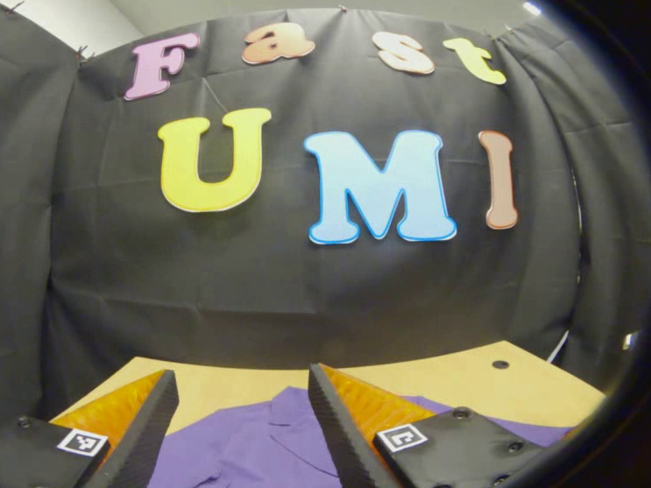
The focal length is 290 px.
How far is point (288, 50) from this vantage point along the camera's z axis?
0.83 meters

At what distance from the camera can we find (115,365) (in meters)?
0.69

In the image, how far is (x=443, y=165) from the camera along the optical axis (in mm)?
762

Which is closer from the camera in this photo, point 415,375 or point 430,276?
point 415,375

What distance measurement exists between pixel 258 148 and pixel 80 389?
1.31 metres

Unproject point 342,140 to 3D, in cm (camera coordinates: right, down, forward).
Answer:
(6.3, -33.0, 75.7)

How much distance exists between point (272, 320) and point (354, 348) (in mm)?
249

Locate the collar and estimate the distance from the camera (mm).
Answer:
(295, 426), 444 mm

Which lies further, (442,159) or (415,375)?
(442,159)

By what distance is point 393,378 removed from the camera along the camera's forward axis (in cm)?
65.7

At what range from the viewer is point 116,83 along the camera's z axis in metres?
0.79

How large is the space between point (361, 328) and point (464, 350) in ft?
1.30

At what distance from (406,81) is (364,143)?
359 mm

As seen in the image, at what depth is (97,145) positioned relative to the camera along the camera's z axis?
75.4 centimetres

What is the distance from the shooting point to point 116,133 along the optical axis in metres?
0.76

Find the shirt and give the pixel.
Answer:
(250, 464)

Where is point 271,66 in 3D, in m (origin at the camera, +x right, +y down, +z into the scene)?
(-0.140, -0.734, 0.819)

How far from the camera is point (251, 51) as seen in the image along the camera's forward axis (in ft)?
2.74
